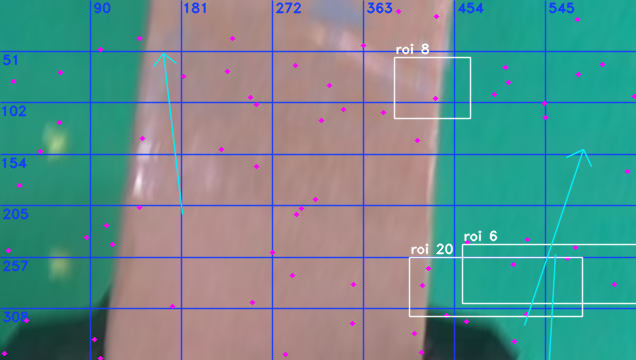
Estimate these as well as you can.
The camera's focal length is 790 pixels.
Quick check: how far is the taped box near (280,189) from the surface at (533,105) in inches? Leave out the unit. 10.7
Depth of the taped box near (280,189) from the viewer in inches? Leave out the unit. 5.1
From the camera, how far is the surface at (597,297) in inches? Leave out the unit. 14.2
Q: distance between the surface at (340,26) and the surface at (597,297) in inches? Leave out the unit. 10.5
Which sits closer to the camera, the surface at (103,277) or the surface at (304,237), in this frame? surface at (304,237)
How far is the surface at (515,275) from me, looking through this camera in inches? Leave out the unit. 14.2
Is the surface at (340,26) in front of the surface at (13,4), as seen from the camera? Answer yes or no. yes
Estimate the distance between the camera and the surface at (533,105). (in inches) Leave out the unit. 14.9
